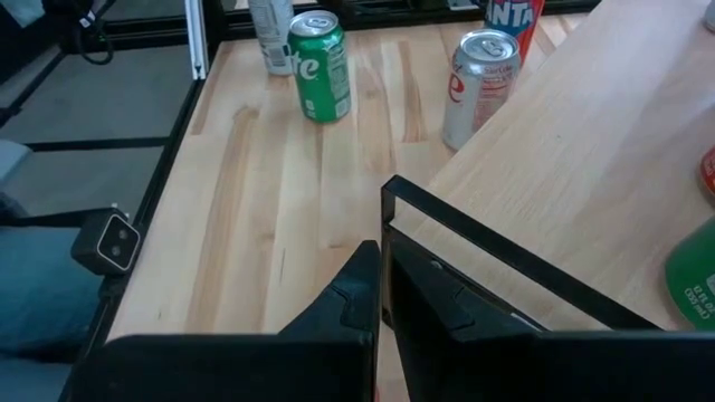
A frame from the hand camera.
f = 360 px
the spot at column 539, row 69 depth from viewpoint: 27.7 cm
the spot at column 284, row 258 z distance from camera: 35.8 cm
farther from lens, the spot at column 155, row 141 or the spot at column 64, row 64: the spot at column 64, row 64
